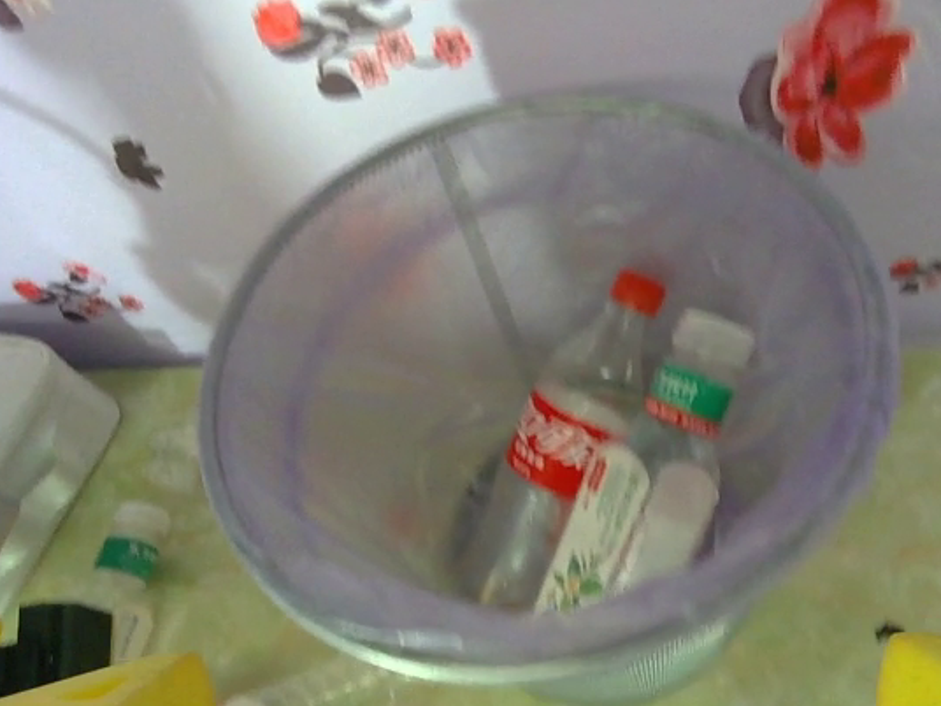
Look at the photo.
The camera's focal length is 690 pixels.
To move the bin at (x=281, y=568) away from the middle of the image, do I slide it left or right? left
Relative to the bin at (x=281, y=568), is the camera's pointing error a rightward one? yes
